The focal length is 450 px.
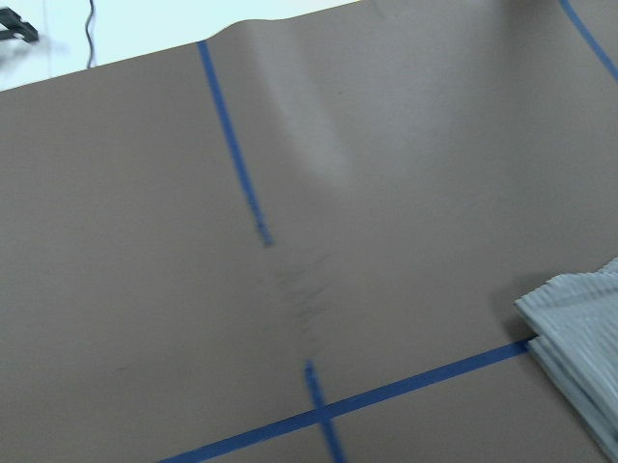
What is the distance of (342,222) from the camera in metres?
0.405

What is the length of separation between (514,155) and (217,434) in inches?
14.05

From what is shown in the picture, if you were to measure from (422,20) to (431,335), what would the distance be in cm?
34.4

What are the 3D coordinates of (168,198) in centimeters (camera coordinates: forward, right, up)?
(42.3, -13.3, 3.4)

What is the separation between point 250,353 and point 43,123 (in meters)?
0.323

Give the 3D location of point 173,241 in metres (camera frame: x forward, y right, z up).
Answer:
(0.406, -0.123, -0.007)

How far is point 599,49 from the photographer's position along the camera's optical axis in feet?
1.534

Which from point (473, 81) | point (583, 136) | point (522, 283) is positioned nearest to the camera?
point (522, 283)

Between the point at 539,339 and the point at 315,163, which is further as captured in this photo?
the point at 315,163

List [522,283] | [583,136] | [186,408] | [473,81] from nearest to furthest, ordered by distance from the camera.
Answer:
[186,408]
[522,283]
[583,136]
[473,81]

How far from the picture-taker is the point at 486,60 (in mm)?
468

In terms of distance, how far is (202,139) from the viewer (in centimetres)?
44.6

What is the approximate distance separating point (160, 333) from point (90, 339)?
2.35 inches

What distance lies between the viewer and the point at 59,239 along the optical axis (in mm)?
412

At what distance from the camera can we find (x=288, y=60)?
18.87 inches

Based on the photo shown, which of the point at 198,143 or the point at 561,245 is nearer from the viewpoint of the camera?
the point at 561,245

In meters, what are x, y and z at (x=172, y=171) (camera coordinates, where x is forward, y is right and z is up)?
(0.434, -0.132, 0.061)

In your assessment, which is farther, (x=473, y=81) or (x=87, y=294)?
(x=473, y=81)

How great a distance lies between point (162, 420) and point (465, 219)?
30.3cm

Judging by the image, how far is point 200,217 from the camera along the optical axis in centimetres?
41.4

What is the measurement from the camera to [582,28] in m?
0.480

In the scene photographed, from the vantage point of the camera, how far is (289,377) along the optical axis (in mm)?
358

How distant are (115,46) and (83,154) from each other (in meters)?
0.275
